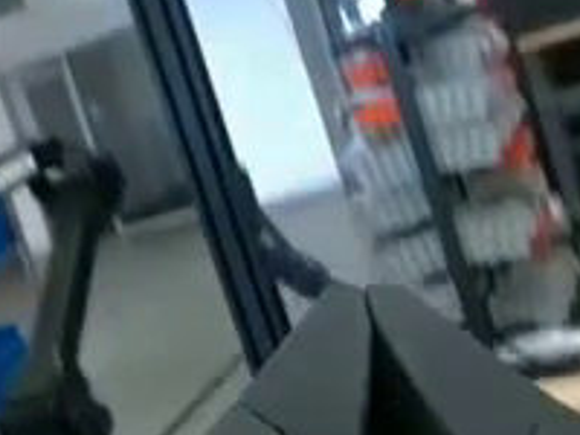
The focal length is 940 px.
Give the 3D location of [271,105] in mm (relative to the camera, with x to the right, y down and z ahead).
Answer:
(-104, -593, 4943)

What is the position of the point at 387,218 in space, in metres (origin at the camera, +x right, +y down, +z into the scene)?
(0.291, 0.001, 2.869)

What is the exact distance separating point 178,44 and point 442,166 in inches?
81.74

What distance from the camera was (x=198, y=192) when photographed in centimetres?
75.3

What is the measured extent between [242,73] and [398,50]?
7.555 ft

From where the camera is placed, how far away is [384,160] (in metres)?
2.781

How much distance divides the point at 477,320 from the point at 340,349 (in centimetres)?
279.9

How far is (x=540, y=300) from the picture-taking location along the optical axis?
2.908m

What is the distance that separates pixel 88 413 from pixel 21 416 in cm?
6.2

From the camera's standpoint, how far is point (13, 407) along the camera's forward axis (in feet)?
2.778

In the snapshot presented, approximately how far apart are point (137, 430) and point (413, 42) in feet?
6.044

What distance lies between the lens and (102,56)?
470.7 cm

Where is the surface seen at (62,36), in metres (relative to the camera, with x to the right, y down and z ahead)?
(-1.158, -0.922, 4.695)

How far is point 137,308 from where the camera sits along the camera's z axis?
537.6 cm

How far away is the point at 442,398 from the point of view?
3.05 inches

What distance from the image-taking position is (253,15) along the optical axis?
487.3 centimetres

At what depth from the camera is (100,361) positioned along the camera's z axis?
4.744 metres
